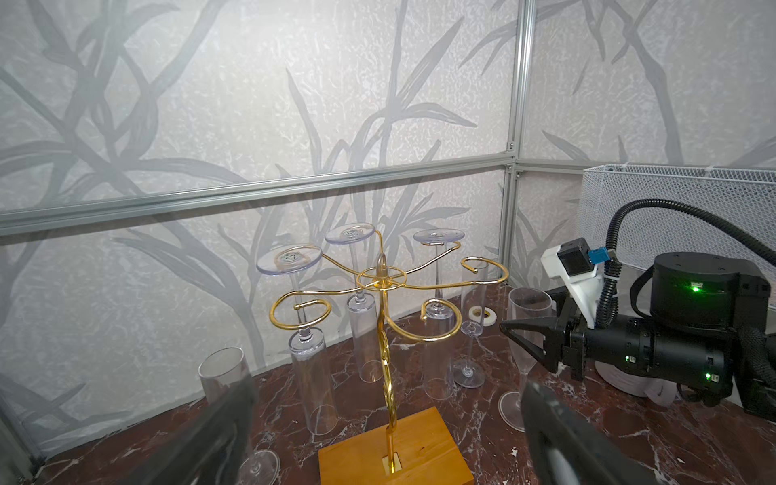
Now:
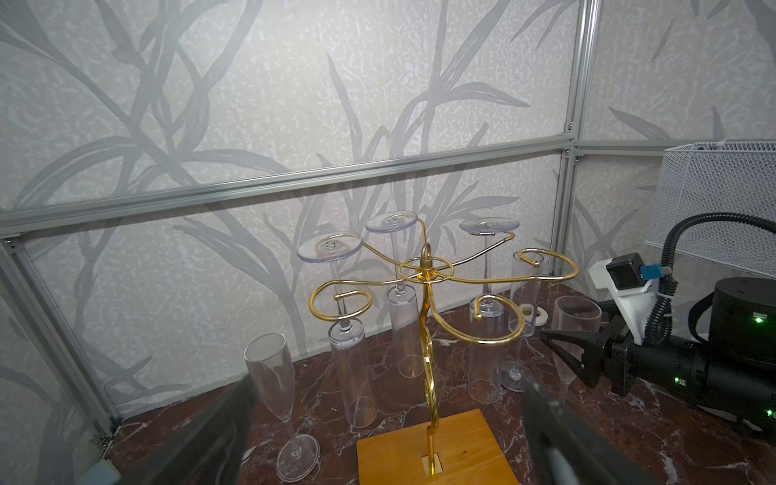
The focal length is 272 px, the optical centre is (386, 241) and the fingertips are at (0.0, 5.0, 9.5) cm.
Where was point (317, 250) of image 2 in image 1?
[277, 262]
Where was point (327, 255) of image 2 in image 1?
[287, 267]
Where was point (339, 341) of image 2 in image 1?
[299, 351]
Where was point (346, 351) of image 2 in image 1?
[307, 362]
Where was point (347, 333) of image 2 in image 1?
[307, 342]
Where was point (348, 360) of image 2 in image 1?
[309, 370]
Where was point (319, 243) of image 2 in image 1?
[278, 256]
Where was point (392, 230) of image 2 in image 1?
[351, 241]
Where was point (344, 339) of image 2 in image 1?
[305, 348]
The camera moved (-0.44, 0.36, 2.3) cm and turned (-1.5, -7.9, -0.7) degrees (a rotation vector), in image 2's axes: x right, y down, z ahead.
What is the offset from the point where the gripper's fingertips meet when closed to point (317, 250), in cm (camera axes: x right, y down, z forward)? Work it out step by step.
Same point in image 1: (277, 262)
Lens distortion: small
With the camera's turn undone = (277, 262) rotated by (1.5, 7.9, 0.7) degrees = (318, 253)
Disparity in y = 253 − 250 = 3 px, too small to triangulate
Depth ≈ 28.9 cm
Right of the camera = (x − centre x) × depth ÷ focal length = (317 − 386) × 28.9 ÷ 272 = -7.3 cm
Down from the camera = (y − centre y) × depth ÷ focal length = (250 − 241) × 28.9 ÷ 272 = 1.0 cm
Offset = (right, down, depth) − fingertips = (-7.3, 1.0, 28.9) − (0.0, 5.0, 9.5) = (-7.3, -4.0, 19.4) cm
Would the fingertips close on that exact spot? no
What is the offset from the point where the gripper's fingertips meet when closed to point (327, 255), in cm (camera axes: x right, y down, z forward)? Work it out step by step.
Same point in image 1: (287, 267)
Lens distortion: small
With the camera's turn undone = (287, 267) rotated by (1.5, 7.9, 0.7) degrees = (328, 258)
Disparity in y = 258 − 255 = 3 px, too small to triangulate
Depth ≈ 27.8 cm
Right of the camera = (x − centre x) × depth ÷ focal length = (327 − 386) × 27.8 ÷ 272 = -6.0 cm
Down from the camera = (y − centre y) × depth ÷ focal length = (255 − 241) × 27.8 ÷ 272 = 1.4 cm
Offset = (right, down, depth) − fingertips = (-6.0, 1.4, 27.8) − (0.0, 5.0, 9.5) = (-6.0, -3.6, 18.3) cm
Would the fingertips close on that exact spot? no
